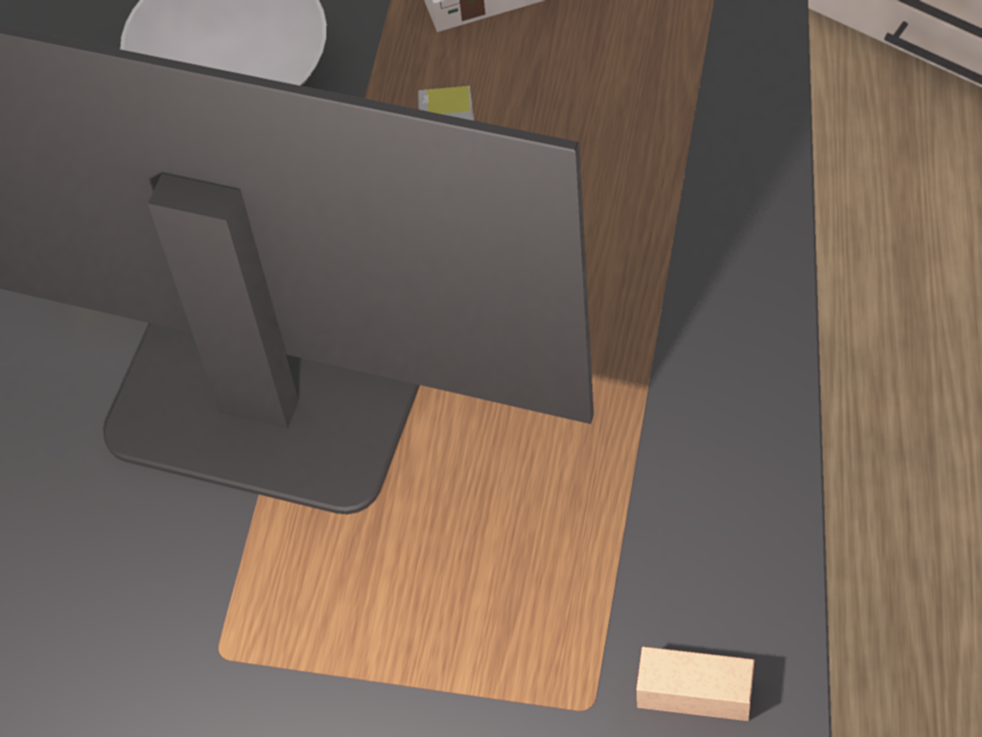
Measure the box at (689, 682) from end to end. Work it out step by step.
Real size ≈ 7.7 cm
Endpoints: (639, 677), (751, 690)
Apparent size = √((751 − 639)² + (690 − 677)²) = 113 px
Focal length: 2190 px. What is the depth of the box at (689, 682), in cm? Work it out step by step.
Depth = focal length × real size ÷ apparent size = 2190 × 7.7 ÷ 113 = 149.2 cm
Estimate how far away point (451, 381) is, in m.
1.560
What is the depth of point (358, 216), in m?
1.411
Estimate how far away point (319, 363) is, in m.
1.670
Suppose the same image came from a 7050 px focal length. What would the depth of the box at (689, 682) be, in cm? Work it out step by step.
Depth = focal length × real size ÷ apparent size = 7050 × 7.7 ÷ 113 = 480.4 cm
